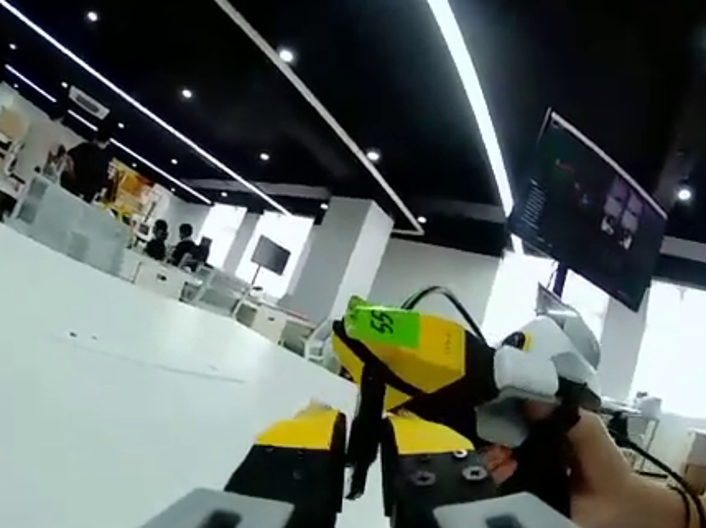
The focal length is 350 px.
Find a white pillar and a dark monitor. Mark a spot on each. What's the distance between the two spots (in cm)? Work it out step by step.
White pillar: at (349, 244), depth ≈ 453.8 cm
Dark monitor: at (580, 211), depth ≈ 78.2 cm
Difference in the image plane ≈ 67.1 cm
Depth difference = 453.8 - 78.2 = 375.6 cm
Total distance = √(difference in the image plane² + depth difference²) = √(67.1² + 375.6²) = 381.5 cm
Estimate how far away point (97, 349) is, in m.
0.299
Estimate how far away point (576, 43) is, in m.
1.658
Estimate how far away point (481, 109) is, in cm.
217.2
